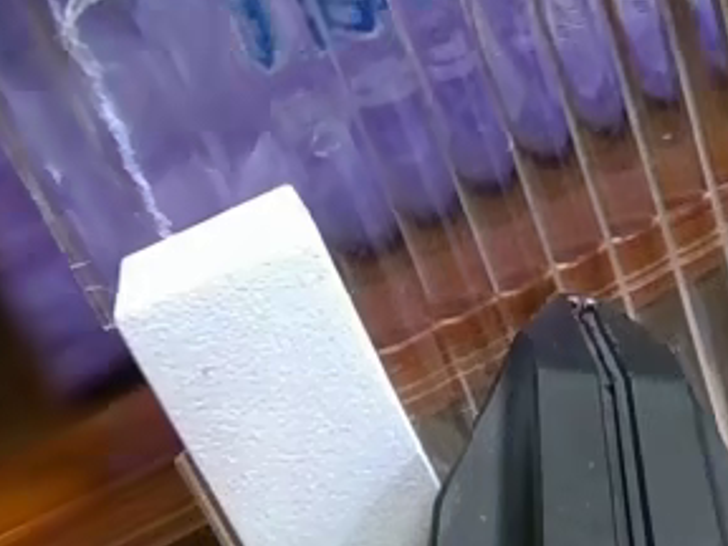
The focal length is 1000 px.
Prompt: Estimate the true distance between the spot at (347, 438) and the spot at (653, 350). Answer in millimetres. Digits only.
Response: 30

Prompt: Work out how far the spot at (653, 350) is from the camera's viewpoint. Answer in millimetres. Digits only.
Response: 93

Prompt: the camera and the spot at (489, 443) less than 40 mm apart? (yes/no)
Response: No

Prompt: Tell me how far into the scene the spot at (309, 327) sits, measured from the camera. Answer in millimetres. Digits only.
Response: 89

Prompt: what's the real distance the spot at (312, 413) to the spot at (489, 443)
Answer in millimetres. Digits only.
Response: 16

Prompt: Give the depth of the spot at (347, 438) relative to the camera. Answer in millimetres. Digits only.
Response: 89

